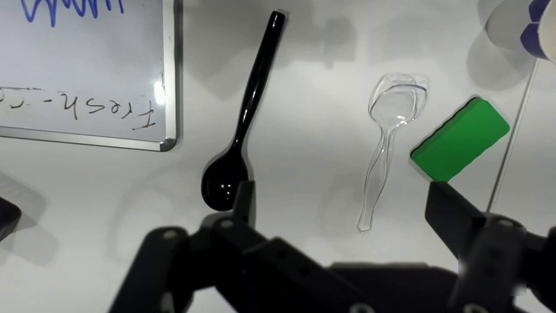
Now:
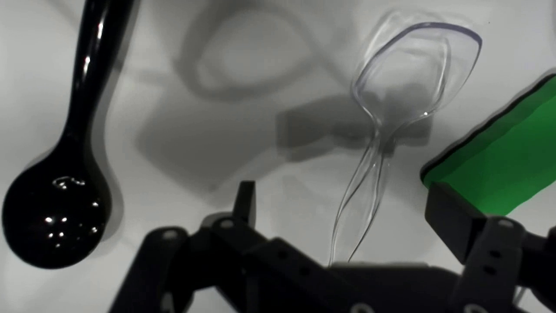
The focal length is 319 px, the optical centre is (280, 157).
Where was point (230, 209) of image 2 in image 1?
[307, 178]
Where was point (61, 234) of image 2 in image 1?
[228, 192]
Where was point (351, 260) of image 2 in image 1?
[374, 206]
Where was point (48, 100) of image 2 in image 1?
[225, 128]
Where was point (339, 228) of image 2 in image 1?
[366, 186]
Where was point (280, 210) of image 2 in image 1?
[333, 178]
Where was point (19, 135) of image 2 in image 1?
[209, 145]
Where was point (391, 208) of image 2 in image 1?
[394, 174]
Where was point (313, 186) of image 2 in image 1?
[351, 163]
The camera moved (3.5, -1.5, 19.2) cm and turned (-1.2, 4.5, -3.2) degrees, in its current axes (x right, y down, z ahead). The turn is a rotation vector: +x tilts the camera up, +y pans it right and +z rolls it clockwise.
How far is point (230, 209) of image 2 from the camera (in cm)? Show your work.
Same point in image 1: (307, 178)
Lens distortion: small
Without the rotation = (307, 178) rotated by (1.2, -4.5, 3.2) degrees = (281, 172)
Shift in x = 281 - 230 = 51 px
Pixels from centre = 281 - 280 = 1 px
Depth = (focal length × move right - pixels from centre × move ahead) / shift = (319 × 3.5 - 1 × 19.2) / 51 = (1116.5 - 19.2) / 51 = 1097.3 / 51 = 21.5 cm
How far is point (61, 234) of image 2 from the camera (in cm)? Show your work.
Same point in image 1: (228, 192)
Lens distortion: small
Without the rotation = (228, 192) rotated by (1.2, -4.5, 3.2) degrees = (200, 182)
Shift in x = 200 - 61 = 139 px
Pixels from centre = 200 - 280 = -80 px
Depth = (focal length × move right - pixels from centre × move ahead) / shift = (319 × 3.5 - (-80) × 19.2) / 139 = (1116.5 - (-1536)) / 139 = 2652.5 / 139 = 19.1 cm
